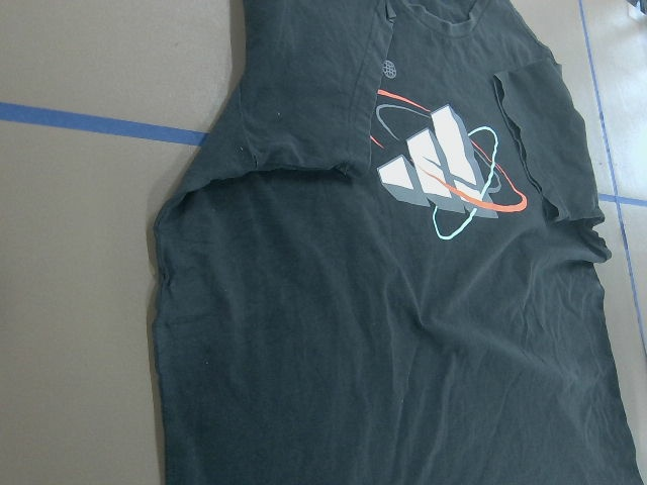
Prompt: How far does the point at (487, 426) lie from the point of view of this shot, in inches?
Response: Roughly 17.0 inches from the viewpoint.

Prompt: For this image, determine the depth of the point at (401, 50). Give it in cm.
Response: Somewhere near 45.6 centimetres.

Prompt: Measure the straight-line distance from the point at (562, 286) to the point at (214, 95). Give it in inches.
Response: It comes to 17.7 inches.

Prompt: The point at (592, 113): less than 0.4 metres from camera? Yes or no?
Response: no

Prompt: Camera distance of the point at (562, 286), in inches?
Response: It's about 21.8 inches away.

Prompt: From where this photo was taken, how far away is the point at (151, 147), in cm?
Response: Close to 29.3 centimetres.

